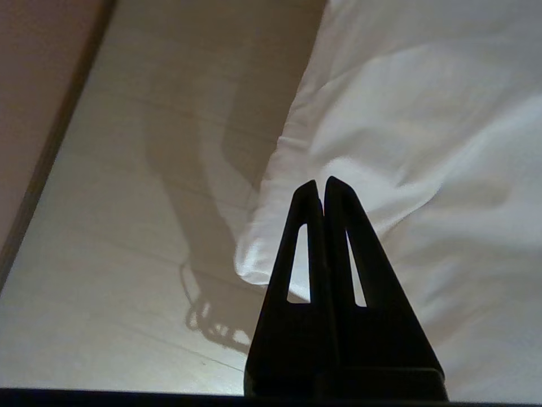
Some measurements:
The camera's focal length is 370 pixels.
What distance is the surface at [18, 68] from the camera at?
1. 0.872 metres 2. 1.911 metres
1. 0.872 metres
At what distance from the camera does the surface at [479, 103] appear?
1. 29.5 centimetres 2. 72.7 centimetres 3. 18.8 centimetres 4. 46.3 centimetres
1. 29.5 centimetres
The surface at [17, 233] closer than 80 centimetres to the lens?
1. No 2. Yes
1. No
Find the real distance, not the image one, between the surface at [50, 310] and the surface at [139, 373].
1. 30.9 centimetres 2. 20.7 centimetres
1. 30.9 centimetres
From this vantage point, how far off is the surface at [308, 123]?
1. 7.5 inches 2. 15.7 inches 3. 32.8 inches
2. 15.7 inches
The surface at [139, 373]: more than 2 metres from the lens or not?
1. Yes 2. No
2. No
